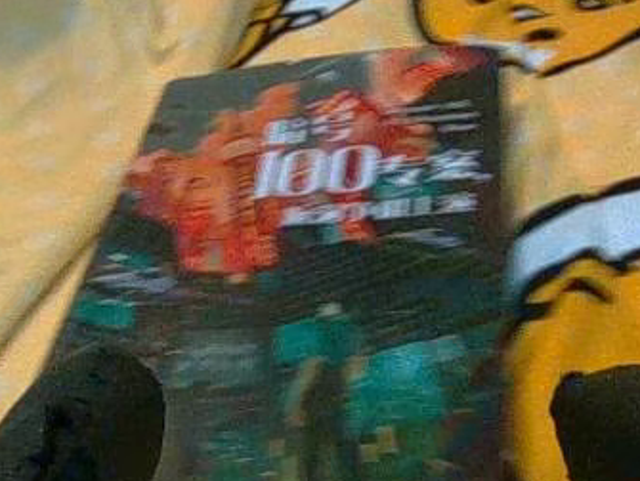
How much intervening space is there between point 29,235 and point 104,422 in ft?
0.71

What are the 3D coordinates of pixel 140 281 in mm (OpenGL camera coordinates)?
(-59, -14, -255)

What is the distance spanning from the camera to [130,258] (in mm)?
264

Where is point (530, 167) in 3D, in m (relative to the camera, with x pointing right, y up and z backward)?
(0.073, 0.025, -0.276)

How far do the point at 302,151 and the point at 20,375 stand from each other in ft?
0.41

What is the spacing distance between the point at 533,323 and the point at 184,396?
3.99 inches

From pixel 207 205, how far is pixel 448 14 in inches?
6.50

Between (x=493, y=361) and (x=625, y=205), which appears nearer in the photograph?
(x=493, y=361)

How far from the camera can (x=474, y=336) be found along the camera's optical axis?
21.3 centimetres

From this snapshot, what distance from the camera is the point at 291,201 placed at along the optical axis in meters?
0.27

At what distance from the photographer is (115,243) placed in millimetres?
271

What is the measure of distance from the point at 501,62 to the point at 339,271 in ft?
0.37

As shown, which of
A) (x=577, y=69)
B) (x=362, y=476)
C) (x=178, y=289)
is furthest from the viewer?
(x=577, y=69)

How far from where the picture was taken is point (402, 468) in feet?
0.62

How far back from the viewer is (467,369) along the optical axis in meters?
0.21

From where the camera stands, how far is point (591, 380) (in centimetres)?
9.8

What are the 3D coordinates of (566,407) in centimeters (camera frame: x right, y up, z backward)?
(3.3, -2.2, -10.3)

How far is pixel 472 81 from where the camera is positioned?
0.29m

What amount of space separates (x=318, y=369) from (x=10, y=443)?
14.7 cm

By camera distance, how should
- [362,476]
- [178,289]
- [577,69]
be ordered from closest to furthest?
1. [362,476]
2. [178,289]
3. [577,69]

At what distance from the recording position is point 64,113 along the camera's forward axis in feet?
1.09

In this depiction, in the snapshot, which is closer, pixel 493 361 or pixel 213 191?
pixel 493 361

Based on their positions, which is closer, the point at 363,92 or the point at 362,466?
the point at 362,466
